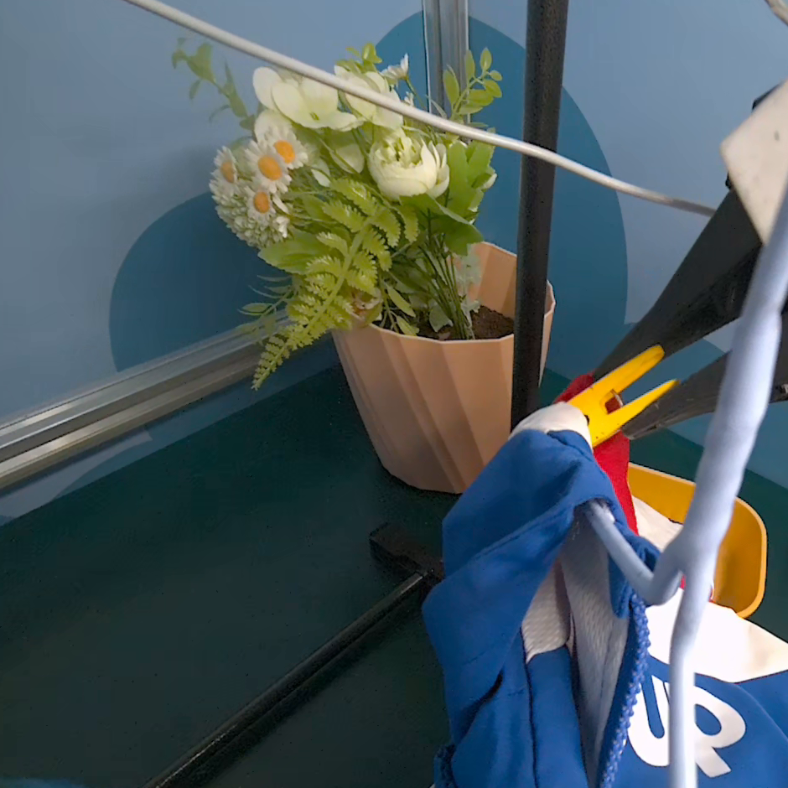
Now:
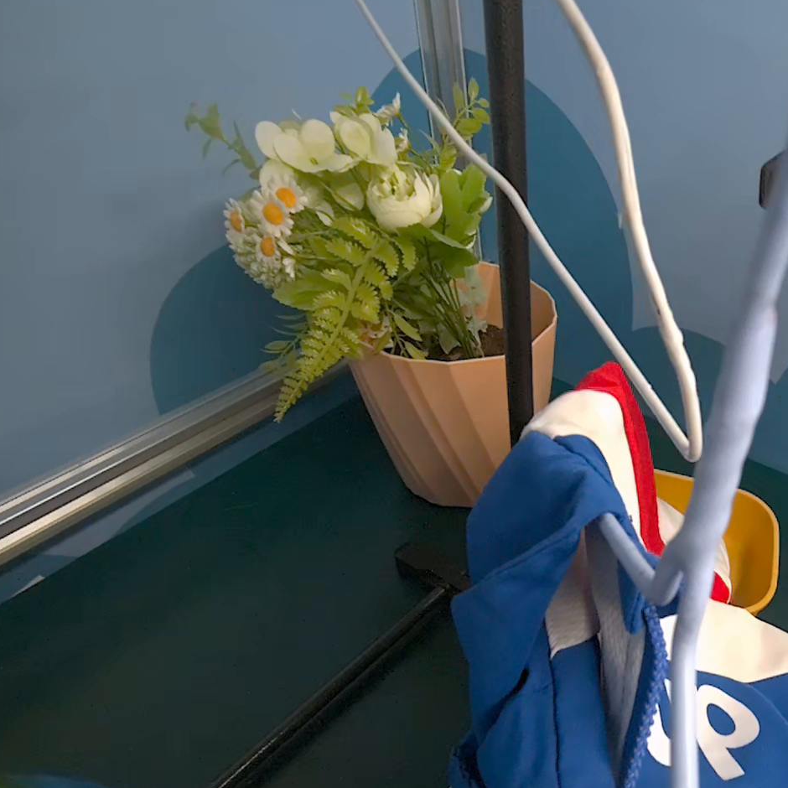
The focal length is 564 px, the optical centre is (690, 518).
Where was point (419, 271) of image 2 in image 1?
[419, 243]
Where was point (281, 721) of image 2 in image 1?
[240, 707]
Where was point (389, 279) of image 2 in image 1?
[388, 249]
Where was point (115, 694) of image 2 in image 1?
[54, 670]
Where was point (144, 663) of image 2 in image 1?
[89, 638]
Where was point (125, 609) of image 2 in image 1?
[68, 579]
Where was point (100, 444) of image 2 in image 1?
[48, 398]
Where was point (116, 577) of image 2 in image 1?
[59, 542]
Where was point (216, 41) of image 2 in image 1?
out of view
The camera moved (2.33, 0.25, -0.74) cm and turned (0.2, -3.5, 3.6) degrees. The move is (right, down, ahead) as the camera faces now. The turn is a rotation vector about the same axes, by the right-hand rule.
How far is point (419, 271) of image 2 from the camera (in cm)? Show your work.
Match in image 1: (419, 243)
Lens distortion: small, but non-square pixels can throw off triangulation
Depth ≈ 42.4 cm
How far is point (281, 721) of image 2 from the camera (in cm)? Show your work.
Match in image 1: (240, 707)
Lens distortion: small, but non-square pixels can throw off triangulation
Depth ≈ 42.7 cm
